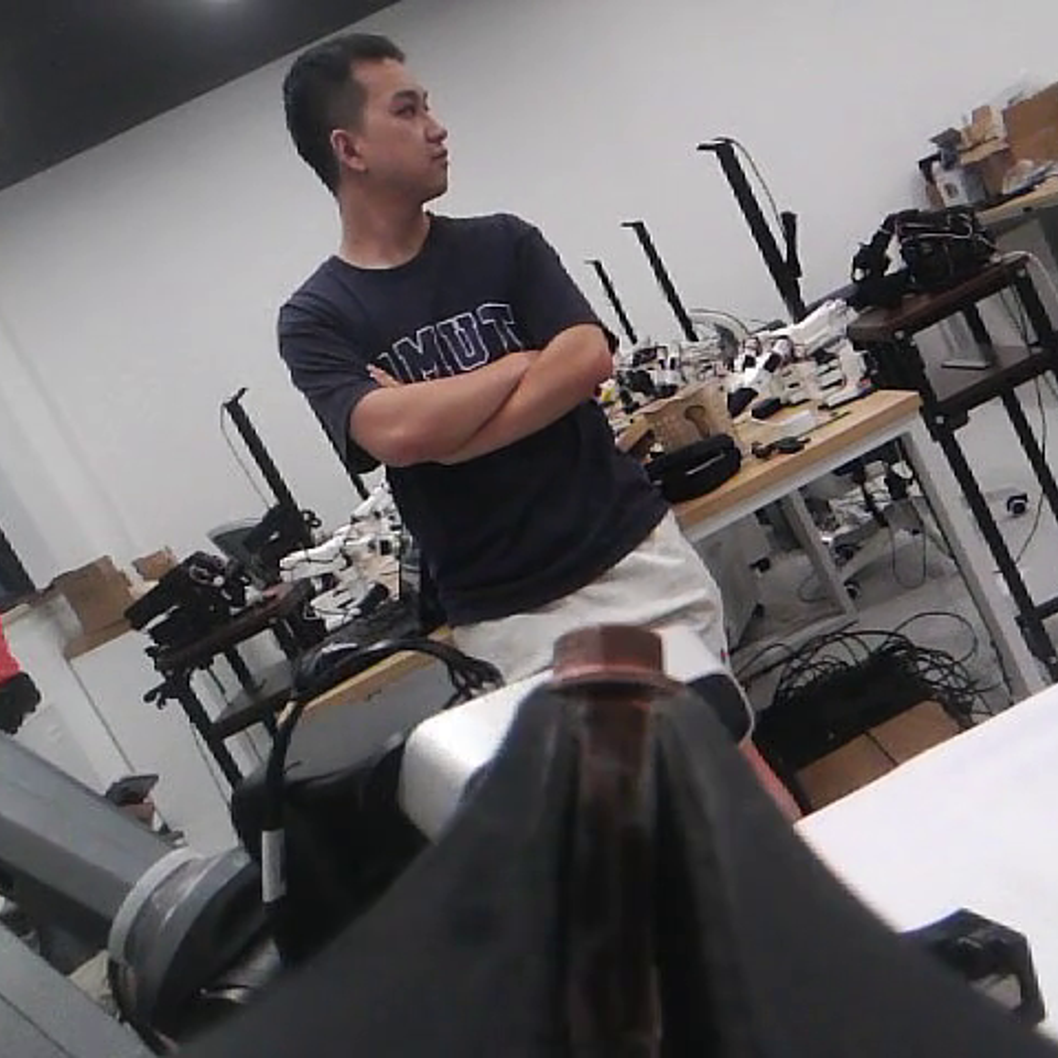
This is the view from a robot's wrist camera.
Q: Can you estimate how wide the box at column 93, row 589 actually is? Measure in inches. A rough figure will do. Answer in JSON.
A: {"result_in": 7}
